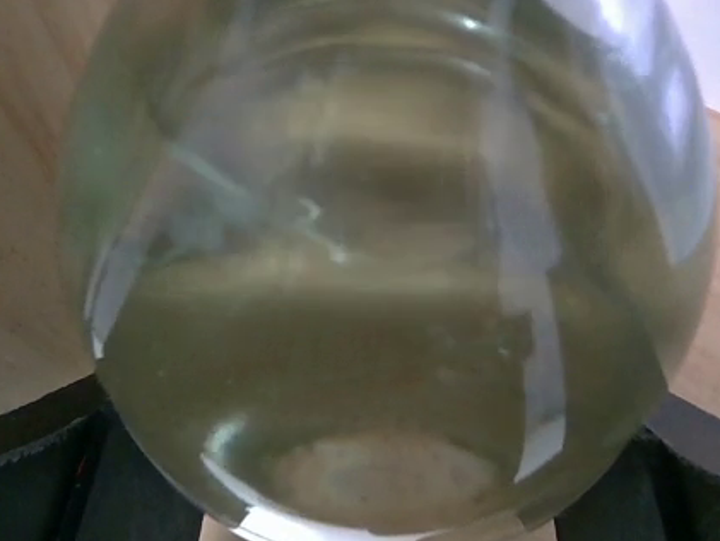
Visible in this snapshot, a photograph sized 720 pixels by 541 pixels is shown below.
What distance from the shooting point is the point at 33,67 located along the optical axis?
9.3 centimetres

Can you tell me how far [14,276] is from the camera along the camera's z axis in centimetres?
10.9

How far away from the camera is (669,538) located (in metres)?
0.030

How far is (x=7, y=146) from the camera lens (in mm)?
95

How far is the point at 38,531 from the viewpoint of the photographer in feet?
0.107
